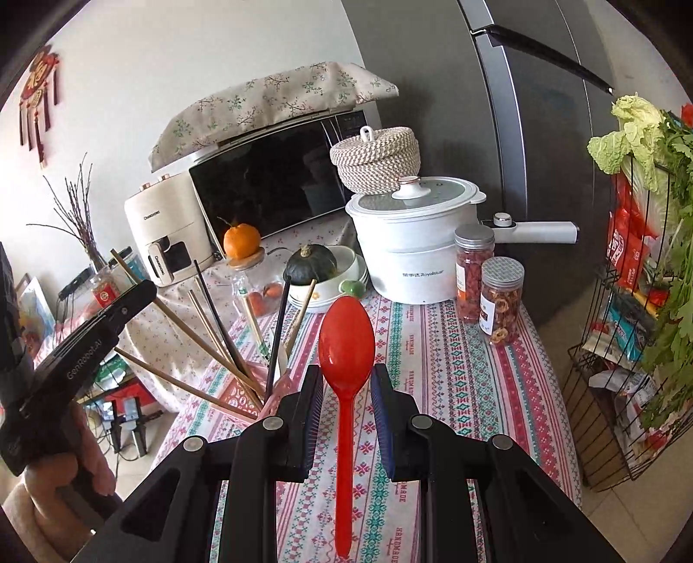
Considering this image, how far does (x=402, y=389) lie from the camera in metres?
0.34

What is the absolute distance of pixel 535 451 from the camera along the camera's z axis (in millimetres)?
206

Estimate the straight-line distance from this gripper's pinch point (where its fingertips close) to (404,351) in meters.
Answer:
0.28

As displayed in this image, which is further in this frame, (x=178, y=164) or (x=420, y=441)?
(x=178, y=164)

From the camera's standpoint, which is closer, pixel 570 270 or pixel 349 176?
pixel 349 176

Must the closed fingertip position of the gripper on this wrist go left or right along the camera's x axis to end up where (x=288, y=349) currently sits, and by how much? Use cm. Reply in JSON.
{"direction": "left", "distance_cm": 6.2}

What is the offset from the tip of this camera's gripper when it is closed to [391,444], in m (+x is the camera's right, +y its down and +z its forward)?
(0.011, 0.004, -0.060)

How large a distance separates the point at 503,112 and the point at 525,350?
0.45 metres

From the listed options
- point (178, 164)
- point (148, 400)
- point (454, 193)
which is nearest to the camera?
point (454, 193)

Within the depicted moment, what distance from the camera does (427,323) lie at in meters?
0.42

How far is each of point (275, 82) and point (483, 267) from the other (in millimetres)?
570

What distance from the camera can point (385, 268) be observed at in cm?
43.7

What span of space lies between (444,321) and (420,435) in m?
0.37

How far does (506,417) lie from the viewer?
10.12 inches

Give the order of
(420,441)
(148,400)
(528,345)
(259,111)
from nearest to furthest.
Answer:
(420,441) → (528,345) → (259,111) → (148,400)

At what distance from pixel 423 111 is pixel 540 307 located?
0.65m

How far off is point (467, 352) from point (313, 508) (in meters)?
0.29

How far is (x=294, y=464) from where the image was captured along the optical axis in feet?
0.21

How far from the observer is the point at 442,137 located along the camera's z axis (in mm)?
573

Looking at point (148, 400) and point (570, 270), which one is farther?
point (148, 400)

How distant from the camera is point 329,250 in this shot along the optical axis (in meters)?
0.51

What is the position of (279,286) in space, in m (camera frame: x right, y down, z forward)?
(-0.154, -0.041, 0.582)

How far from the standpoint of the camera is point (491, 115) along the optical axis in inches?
15.26

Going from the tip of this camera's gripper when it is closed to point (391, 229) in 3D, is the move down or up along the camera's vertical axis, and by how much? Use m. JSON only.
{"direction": "up", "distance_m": 0.145}

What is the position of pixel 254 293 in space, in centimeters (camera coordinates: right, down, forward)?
(-20.5, -2.4, 55.9)

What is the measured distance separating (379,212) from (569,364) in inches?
18.46

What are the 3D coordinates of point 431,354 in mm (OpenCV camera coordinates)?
(121, 73, 373)
